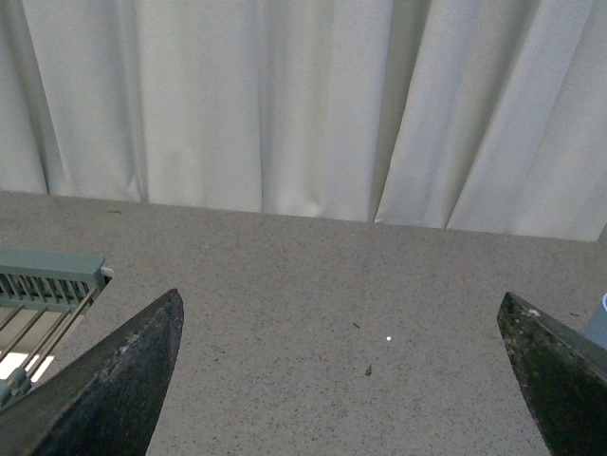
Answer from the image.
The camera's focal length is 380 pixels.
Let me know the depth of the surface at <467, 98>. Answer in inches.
21.6 in from the camera.
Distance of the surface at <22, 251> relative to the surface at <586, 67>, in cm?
Approximately 80.7 cm.
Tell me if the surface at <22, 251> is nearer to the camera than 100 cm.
yes
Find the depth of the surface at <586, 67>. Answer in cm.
Somewhere near 51.3 cm.
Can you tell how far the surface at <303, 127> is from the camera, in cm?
Looks like 59.3 cm.
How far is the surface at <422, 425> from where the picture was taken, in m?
0.361 m from the camera.
